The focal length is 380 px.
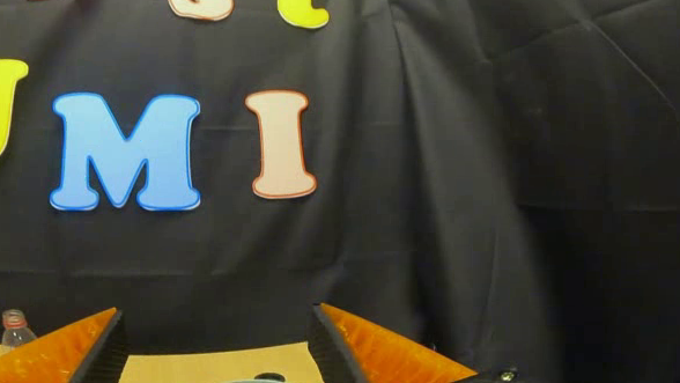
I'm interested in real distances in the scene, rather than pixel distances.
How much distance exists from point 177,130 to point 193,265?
36.0 centimetres

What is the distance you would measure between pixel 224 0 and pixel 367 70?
46.0 cm

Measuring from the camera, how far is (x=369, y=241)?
3.117 feet

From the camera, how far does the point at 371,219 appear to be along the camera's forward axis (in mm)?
959

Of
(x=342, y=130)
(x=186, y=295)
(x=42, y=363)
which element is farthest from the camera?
(x=342, y=130)

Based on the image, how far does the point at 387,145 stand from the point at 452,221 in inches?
11.49

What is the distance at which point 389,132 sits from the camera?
101.7 cm

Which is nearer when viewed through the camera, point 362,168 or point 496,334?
point 496,334

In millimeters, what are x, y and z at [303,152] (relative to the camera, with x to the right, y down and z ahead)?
(-91, -111, 933)

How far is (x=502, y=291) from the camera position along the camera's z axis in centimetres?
80.3

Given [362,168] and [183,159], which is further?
[362,168]

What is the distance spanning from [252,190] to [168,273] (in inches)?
11.65

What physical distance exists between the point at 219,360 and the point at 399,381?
0.669m

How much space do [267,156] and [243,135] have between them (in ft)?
0.267

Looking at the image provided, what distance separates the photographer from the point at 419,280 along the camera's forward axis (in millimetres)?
932

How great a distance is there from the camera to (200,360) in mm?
627

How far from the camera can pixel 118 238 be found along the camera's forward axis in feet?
2.336

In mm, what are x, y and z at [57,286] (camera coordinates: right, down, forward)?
(-606, 270, 636)

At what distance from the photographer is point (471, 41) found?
89.5 cm

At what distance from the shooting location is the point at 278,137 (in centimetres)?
89.4

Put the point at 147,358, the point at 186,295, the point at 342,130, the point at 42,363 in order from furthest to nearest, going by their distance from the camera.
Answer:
the point at 342,130
the point at 186,295
the point at 147,358
the point at 42,363

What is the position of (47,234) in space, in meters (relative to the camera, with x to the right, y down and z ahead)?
(-0.627, 0.129, 0.633)

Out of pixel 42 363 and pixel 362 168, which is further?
pixel 362 168
